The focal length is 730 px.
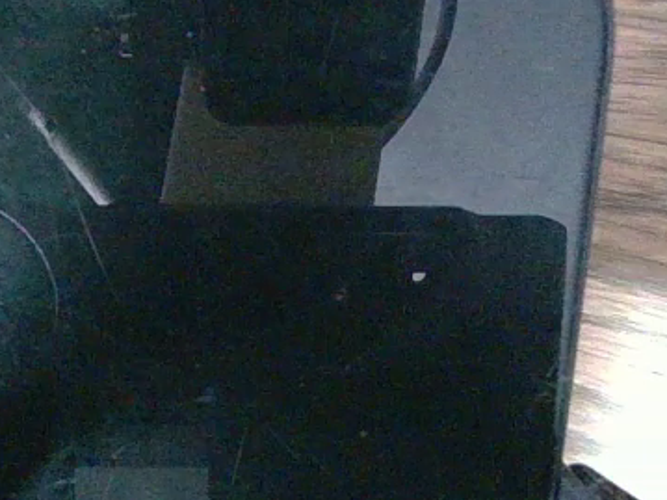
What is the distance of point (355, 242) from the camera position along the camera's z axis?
7.9 centimetres

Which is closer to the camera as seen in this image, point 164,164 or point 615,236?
point 164,164

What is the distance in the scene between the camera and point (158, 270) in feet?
0.26

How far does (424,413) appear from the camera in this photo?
86 mm

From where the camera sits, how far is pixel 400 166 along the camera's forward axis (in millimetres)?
77

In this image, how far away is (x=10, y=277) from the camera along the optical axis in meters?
0.08

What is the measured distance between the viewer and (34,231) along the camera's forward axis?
76 millimetres

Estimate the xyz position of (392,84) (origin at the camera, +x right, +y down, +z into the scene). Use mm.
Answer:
(6, -17, 74)

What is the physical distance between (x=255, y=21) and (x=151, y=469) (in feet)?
0.17

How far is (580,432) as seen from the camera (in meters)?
0.15

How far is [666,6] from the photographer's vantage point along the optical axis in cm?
13.0

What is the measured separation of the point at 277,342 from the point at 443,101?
3.2 centimetres

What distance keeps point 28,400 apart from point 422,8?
61 millimetres

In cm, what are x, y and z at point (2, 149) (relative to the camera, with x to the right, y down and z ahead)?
(-3.5, -1.1, 7.3)

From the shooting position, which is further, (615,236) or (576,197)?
(615,236)

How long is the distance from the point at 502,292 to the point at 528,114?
20 mm

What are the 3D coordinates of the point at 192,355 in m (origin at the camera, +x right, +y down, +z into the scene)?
(-0.016, 0.012, 0.082)

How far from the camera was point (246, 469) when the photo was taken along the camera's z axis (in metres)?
0.09

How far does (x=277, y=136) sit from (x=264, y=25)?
1.1 cm
